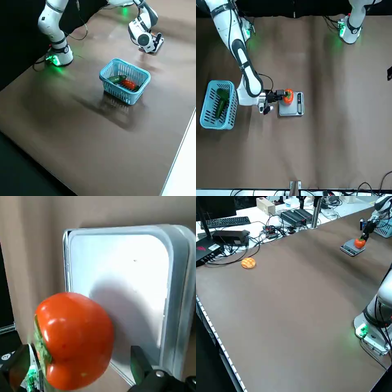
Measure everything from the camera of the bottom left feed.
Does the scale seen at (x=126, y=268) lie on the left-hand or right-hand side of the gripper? right
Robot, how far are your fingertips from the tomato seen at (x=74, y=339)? about 23 mm
